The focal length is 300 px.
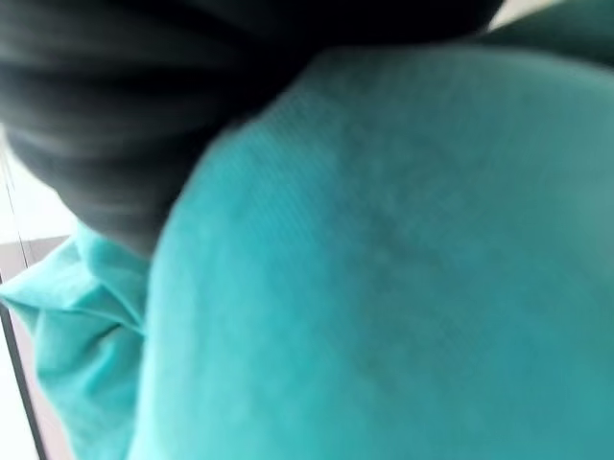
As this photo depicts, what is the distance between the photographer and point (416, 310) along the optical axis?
58 millimetres

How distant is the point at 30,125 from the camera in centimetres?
6.1

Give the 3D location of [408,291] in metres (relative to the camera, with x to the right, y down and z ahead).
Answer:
(0.022, 0.009, 0.058)

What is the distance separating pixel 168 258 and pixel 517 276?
0.242 feet

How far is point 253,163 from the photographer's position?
0.212ft

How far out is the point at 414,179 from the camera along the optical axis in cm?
6.1

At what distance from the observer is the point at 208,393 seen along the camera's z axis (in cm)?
6.3

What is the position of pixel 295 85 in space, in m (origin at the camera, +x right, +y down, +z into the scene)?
(0.001, -0.033, 0.064)

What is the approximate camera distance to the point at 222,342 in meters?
0.06

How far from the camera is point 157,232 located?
3.40 inches

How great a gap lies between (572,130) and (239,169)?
0.06 metres

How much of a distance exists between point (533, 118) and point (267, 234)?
5.9 centimetres

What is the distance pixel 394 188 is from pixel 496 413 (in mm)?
45

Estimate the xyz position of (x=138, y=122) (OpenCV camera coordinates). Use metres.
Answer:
(-0.031, -0.024, 0.061)

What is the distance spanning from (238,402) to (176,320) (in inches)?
0.91

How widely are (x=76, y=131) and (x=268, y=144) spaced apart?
0.124 ft

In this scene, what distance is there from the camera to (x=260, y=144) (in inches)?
2.53

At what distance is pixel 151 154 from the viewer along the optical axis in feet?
0.22
